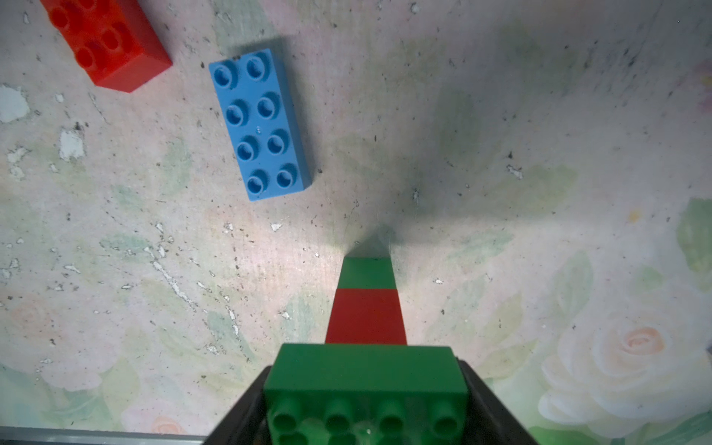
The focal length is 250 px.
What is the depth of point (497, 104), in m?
0.14
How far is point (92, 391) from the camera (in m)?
0.21
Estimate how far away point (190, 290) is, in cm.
18.0
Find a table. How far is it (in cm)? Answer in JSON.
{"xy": [539, 154], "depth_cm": 14.8}
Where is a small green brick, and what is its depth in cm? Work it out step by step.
Pixel: (367, 272)
Endpoints: (340, 272), (393, 273)
Span in pixels = √((393 - 340)² + (273 - 272)²) = 53 px
Actual span ≈ 3.2 cm
Distance from the camera = focal length · actual span / span in pixels = 250 · 3.2 / 53 = 15.1 cm
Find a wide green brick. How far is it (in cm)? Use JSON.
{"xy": [366, 370], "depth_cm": 7.6}
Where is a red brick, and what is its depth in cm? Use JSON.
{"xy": [366, 315], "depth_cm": 11.6}
